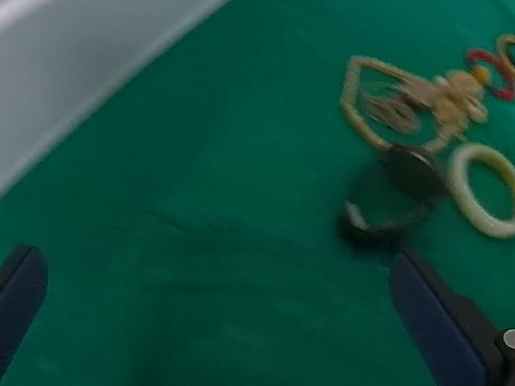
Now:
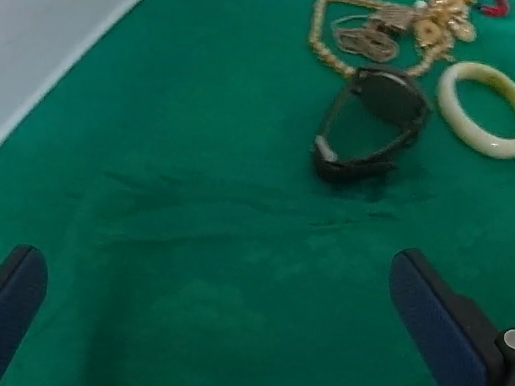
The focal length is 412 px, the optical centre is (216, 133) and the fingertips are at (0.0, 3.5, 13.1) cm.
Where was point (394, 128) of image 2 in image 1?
[411, 201]
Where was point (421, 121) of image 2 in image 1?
[434, 197]
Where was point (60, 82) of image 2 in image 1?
[102, 107]
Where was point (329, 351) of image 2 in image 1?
out of view
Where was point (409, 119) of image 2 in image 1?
[424, 194]
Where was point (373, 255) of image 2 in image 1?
[384, 315]
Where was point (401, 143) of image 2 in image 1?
[416, 216]
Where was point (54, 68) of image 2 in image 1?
[94, 90]
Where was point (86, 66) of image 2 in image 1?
[129, 95]
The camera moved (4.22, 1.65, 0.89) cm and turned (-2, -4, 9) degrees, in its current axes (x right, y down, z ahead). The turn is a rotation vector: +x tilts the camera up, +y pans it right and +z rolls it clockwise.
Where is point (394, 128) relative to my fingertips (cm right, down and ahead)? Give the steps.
Match in image 1: (411, 201)
Lens distortion: too large to triangulate
Depth by eye ~ 22.6 cm
Right of the camera ~ 10.5 cm
Down from the camera ~ -0.3 cm
From the fingertips = (right, down, depth) - fingertips = (10.5, -0.3, 22.6) - (0.0, 3.5, 13.1) = (10.5, -3.8, 9.5) cm
Between the fingers? no
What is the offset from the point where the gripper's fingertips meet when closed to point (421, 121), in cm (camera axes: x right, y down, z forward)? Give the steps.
Match in image 1: (434, 197)
Lens distortion: too large to triangulate
Depth by eye ~ 20.5 cm
Right of the camera ~ 11.2 cm
Down from the camera ~ -0.6 cm
From the fingertips = (right, down, depth) - fingertips = (11.2, -0.6, 20.5) - (0.0, 3.5, 13.1) = (11.2, -4.1, 7.4) cm
Between the fingers? no
